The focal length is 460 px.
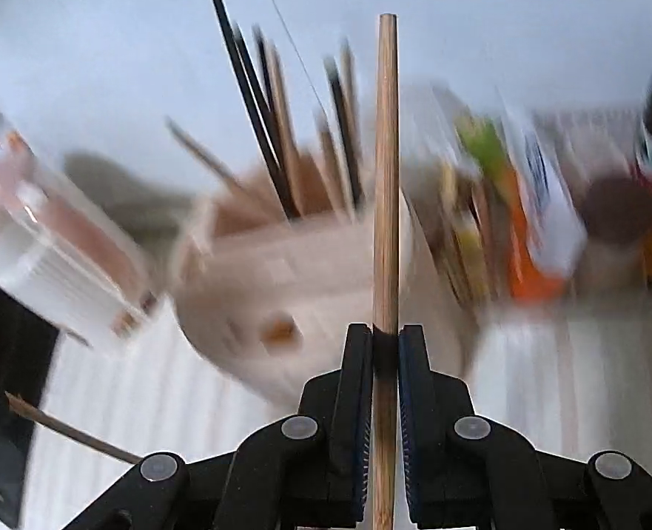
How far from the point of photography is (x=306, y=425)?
82mm

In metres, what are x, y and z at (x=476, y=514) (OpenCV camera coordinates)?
(0.024, 0.045, 0.068)

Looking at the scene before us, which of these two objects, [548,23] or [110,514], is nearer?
[110,514]

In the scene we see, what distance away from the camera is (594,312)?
357mm

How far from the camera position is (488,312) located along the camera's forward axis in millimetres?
383

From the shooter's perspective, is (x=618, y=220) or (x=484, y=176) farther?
(x=484, y=176)

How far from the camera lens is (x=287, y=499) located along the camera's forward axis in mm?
70

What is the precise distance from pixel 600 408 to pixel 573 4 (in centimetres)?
33.2

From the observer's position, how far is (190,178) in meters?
0.516

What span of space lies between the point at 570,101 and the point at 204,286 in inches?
13.47

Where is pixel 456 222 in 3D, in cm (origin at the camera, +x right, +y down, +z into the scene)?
(8.8, -2.8, 29.9)

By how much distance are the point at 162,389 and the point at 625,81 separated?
52.2cm

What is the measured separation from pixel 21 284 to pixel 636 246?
52.8 cm

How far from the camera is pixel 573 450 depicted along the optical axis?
273 mm

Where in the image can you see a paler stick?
(385, 163)

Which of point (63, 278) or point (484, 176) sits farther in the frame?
point (63, 278)

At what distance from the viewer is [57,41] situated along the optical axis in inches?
13.87

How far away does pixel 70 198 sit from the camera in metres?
0.405
